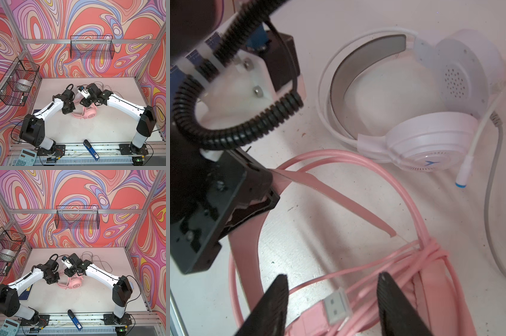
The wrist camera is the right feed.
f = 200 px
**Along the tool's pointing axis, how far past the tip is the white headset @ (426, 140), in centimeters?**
It's 12.3 centimeters.

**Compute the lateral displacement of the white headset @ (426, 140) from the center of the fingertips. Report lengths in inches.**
Something like 3.7 inches right.

